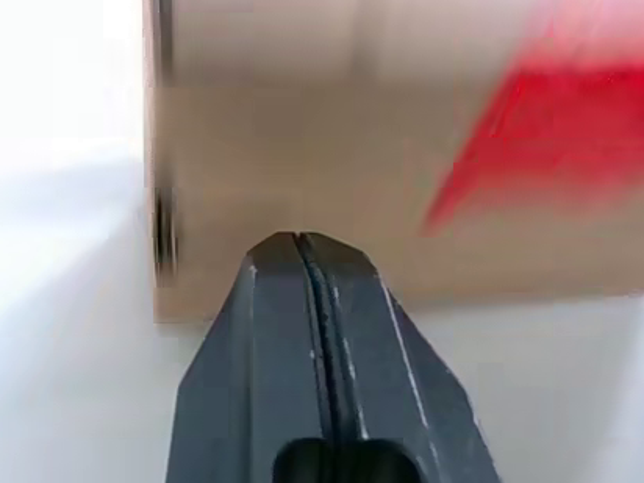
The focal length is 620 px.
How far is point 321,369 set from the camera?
0.07 m

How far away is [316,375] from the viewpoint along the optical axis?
0.07m

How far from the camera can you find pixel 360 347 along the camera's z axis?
0.07 metres

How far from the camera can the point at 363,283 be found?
0.248 feet

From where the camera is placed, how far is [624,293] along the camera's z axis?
5.63 inches

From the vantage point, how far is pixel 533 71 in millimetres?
78
